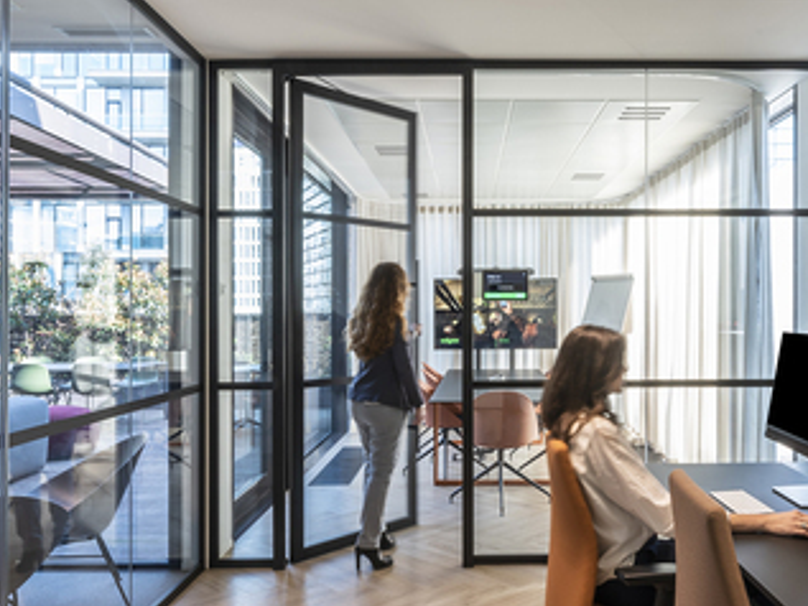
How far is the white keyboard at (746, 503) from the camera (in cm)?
260.6
